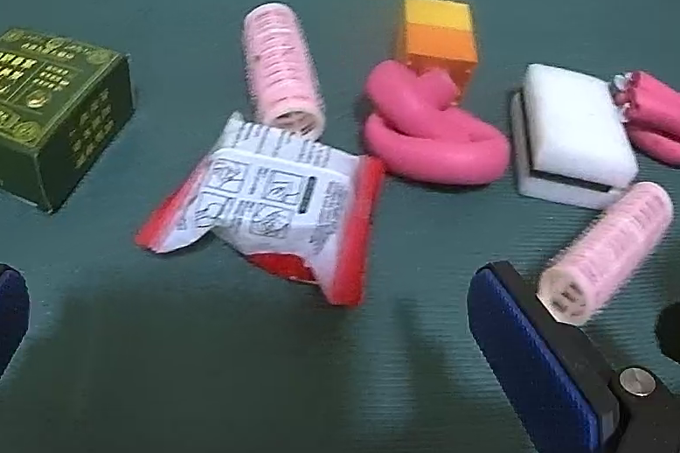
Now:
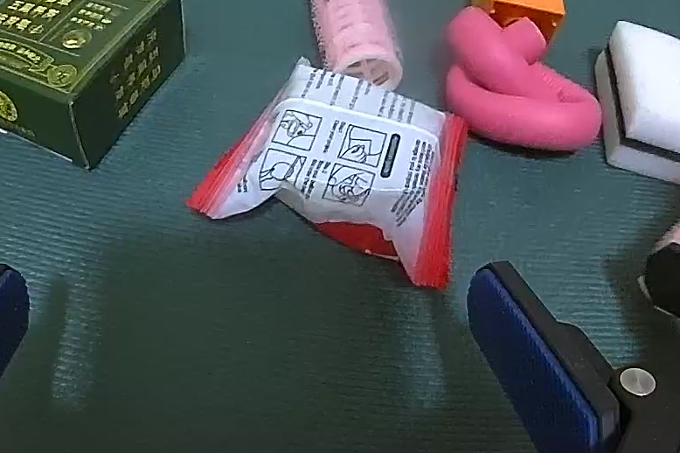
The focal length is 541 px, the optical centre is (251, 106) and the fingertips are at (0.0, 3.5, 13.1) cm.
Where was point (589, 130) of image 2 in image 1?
[497, 165]
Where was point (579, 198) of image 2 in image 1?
[488, 224]
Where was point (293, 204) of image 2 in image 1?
[227, 238]
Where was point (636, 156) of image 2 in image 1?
[545, 186]
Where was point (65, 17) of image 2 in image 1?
[28, 78]
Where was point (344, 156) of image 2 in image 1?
[267, 196]
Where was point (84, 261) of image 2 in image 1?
[48, 290]
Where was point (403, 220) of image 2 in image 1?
[319, 250]
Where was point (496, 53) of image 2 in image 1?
[410, 101]
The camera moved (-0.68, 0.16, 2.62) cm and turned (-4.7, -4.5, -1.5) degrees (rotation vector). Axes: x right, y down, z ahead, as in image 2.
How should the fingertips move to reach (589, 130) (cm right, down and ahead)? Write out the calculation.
Match in image 1: (497, 165)
Lens distortion: too large to triangulate
Depth ≈ 16.0 cm
Right of the camera ≈ 11.6 cm
Down from the camera ≈ 0.8 cm
Offset = (right, down, depth) - fingertips = (11.6, 0.8, 16.0) - (0.0, 3.5, 13.1) = (11.6, -2.7, 2.9) cm
Between the fingers? no
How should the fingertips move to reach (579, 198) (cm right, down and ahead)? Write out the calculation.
Match in image 1: (488, 224)
Lens distortion: too large to triangulate
Depth ≈ 16.1 cm
Right of the camera ≈ 11.4 cm
Down from the camera ≈ 3.2 cm
Offset = (right, down, depth) - fingertips = (11.4, 3.2, 16.1) - (0.0, 3.5, 13.1) = (11.4, -0.3, 3.0) cm
Between the fingers? no
